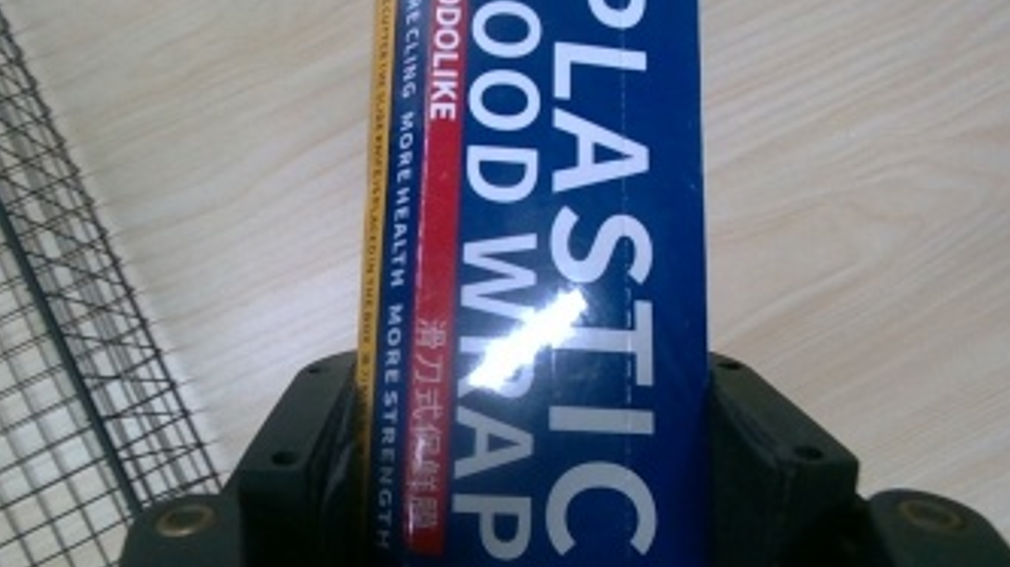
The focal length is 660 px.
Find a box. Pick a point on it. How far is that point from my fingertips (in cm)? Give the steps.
Where the fingertips would meet: at (511, 401), depth ≈ 11.4 cm
Box: at (532, 377), depth ≈ 8.1 cm
Forward = object depth - fingertip depth = 8.1 - 11.4 = -3.3 cm
Right of the fingertips ≈ 0.0 cm
Down from the fingertips ≈ -0.5 cm
Distance = √(forward² + right² + down²) = √((-3.3)² + 0.0² + (-0.5)²) = 3.3 cm
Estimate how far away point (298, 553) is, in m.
0.071
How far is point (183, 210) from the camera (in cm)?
26.0
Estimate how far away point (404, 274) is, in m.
0.083
